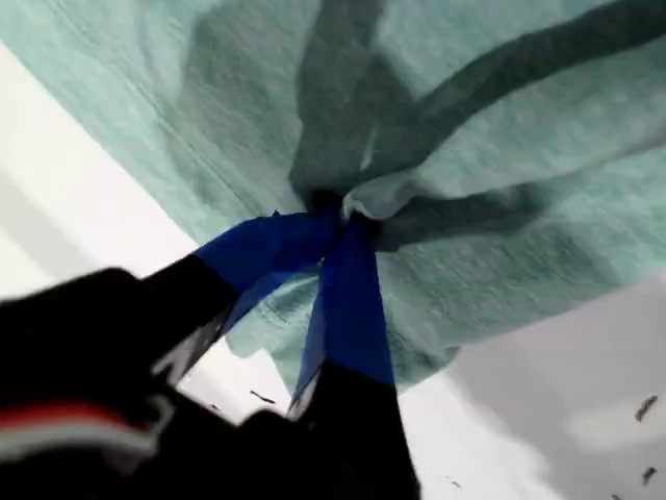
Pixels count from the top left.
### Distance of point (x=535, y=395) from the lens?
Looks like 15.9 cm.

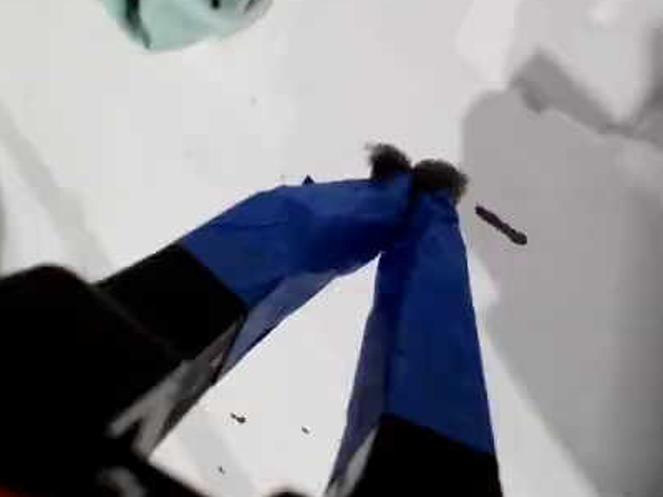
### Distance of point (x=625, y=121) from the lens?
Looks like 16.0 cm.

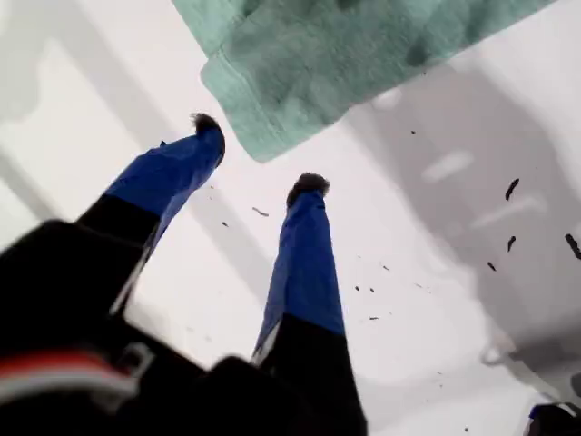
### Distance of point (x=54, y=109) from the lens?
Looks like 25.6 cm.

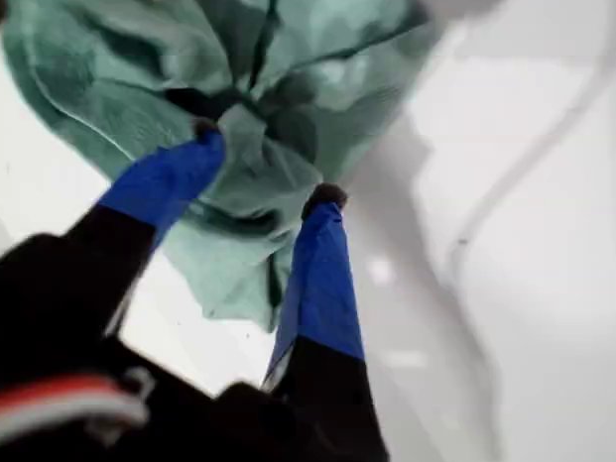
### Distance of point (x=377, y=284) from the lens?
Looks like 26.4 cm.

